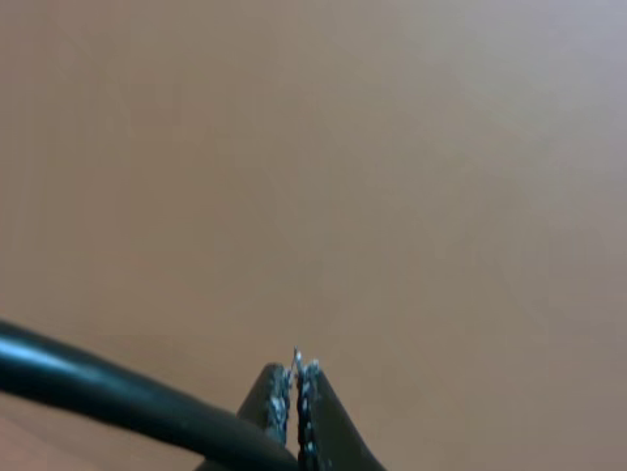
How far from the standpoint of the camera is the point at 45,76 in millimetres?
313

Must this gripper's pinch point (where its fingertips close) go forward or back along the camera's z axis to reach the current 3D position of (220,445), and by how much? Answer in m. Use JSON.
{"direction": "back", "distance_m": 0.043}

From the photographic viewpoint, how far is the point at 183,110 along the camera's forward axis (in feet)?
1.004

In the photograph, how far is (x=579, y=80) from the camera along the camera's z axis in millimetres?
268

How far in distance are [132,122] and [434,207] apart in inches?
9.07

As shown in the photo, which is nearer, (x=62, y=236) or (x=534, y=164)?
(x=534, y=164)

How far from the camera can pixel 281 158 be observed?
0.305 m

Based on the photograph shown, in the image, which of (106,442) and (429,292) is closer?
(429,292)

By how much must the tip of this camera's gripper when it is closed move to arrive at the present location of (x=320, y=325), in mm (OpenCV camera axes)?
(10, 36, 239)

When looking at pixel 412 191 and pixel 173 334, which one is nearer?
pixel 412 191

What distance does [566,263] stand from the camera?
0.970 ft

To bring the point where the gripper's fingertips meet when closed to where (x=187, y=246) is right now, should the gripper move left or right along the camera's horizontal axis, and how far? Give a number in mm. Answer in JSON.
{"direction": "left", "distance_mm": 96}

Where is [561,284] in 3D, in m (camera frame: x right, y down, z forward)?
(0.172, 0.034, 0.300)

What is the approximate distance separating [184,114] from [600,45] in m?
0.273

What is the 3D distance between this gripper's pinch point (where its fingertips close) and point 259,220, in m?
0.232

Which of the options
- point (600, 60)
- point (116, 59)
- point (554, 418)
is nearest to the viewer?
point (600, 60)

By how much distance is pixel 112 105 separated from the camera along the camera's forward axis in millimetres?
312

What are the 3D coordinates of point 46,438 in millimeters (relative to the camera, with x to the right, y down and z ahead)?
(-264, 201, 406)

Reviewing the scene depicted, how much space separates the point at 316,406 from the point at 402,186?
244mm

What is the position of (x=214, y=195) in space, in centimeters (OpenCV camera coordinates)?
(-7.5, -3.0, 31.9)

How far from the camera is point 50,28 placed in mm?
304

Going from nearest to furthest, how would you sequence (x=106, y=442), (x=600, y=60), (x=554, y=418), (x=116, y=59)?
1. (x=600, y=60)
2. (x=116, y=59)
3. (x=554, y=418)
4. (x=106, y=442)

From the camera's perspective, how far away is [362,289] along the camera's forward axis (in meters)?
0.322

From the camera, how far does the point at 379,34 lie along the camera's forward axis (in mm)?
277

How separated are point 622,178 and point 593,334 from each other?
110 mm

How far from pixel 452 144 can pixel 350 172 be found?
0.071 metres

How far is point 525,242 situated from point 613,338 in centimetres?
9.5
